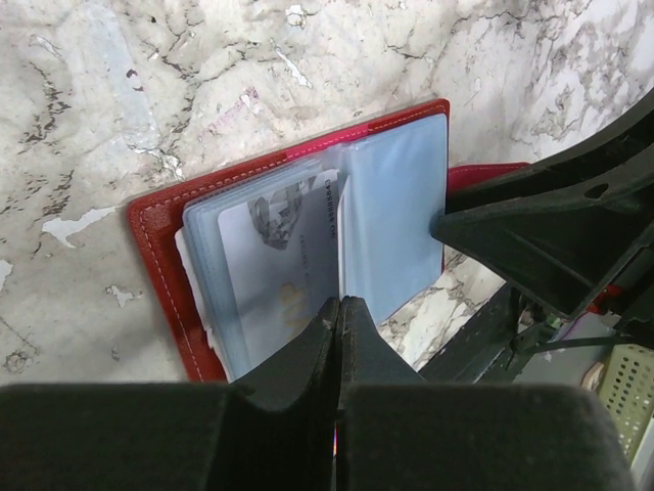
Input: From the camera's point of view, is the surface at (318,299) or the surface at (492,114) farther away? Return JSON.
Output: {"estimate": "surface at (492,114)"}
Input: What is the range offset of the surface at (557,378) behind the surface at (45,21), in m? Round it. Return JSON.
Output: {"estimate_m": 0.43}
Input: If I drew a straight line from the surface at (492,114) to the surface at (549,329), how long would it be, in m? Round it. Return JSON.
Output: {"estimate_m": 0.26}
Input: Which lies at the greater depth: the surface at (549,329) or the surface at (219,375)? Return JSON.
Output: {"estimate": "surface at (549,329)"}
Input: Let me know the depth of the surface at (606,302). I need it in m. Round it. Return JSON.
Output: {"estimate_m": 0.19}
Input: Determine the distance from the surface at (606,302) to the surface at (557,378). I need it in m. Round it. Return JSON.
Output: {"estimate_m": 0.41}
